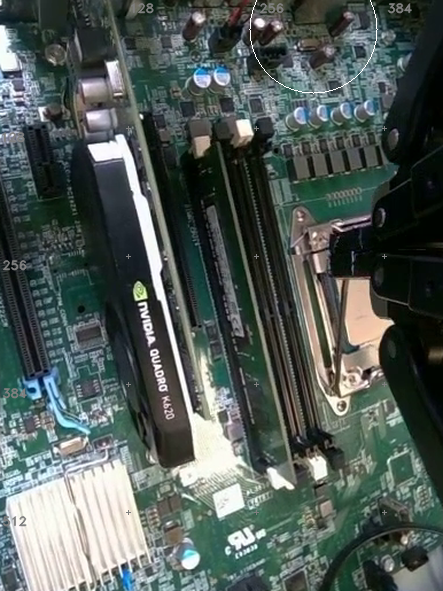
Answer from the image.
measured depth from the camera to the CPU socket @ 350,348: 22.0 cm
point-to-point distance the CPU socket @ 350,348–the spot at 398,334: 12.4 cm
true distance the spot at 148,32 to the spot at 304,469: 19.7 cm
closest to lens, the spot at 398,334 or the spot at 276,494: the spot at 398,334
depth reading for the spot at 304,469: 19.4 cm
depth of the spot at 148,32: 18.7 cm
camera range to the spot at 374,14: 23.4 cm
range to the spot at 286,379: 20.6 cm
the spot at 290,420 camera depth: 20.7 cm
